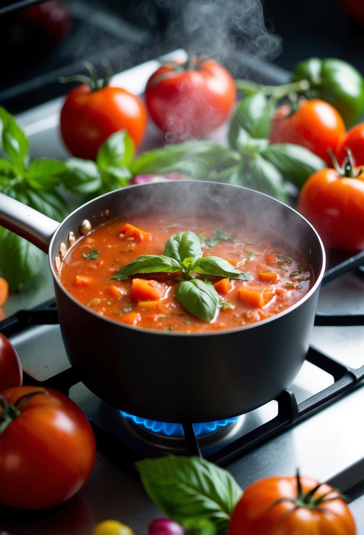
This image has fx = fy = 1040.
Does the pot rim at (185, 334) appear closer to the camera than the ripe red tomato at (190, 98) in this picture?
yes
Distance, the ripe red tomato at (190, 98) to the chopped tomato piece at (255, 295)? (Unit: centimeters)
32.5
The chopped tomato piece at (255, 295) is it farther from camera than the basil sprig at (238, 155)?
no
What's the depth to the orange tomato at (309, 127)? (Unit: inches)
36.1
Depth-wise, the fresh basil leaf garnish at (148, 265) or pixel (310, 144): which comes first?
fresh basil leaf garnish at (148, 265)
